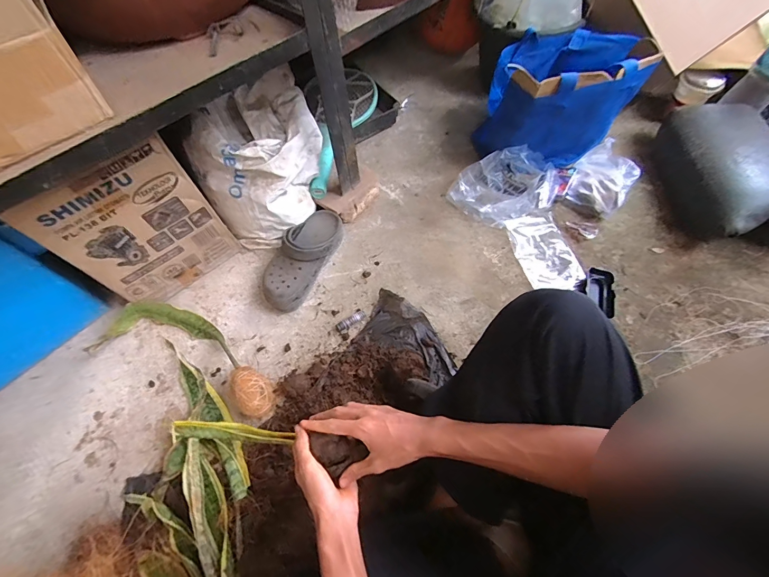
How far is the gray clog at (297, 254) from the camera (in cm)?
73.9
